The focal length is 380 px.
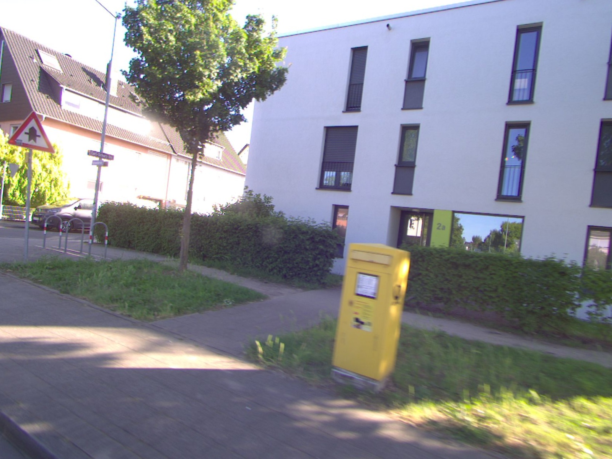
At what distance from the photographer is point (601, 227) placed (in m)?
10.2

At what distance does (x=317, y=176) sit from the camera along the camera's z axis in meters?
14.6

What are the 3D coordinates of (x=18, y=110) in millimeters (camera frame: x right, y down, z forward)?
(-19447, -7728, 26324)

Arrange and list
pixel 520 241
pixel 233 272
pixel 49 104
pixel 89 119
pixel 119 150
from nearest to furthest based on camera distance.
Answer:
pixel 233 272 → pixel 520 241 → pixel 49 104 → pixel 89 119 → pixel 119 150

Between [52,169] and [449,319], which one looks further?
[52,169]

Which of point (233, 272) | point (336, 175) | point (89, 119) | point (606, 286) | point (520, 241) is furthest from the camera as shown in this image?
point (89, 119)

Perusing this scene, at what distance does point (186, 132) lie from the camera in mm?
8632

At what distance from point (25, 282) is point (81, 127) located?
24893 mm

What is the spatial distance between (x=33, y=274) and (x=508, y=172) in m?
13.1

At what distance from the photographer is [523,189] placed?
1104 centimetres

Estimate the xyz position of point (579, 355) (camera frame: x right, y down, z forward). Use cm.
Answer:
(417, 186, 561)

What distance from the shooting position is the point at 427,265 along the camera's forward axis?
790 cm

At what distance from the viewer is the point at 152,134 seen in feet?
111

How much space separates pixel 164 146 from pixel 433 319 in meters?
32.1

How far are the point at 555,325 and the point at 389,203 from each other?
6.95m

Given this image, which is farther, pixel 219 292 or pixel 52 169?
pixel 52 169

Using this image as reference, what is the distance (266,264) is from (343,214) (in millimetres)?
4893

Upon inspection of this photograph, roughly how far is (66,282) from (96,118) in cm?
2716

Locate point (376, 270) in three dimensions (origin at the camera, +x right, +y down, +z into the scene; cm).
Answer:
(68, 37, 355)

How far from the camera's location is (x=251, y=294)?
23.4 feet

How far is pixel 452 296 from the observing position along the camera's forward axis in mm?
7740

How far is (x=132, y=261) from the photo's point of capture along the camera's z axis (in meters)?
9.61

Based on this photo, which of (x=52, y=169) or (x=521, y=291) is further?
(x=52, y=169)
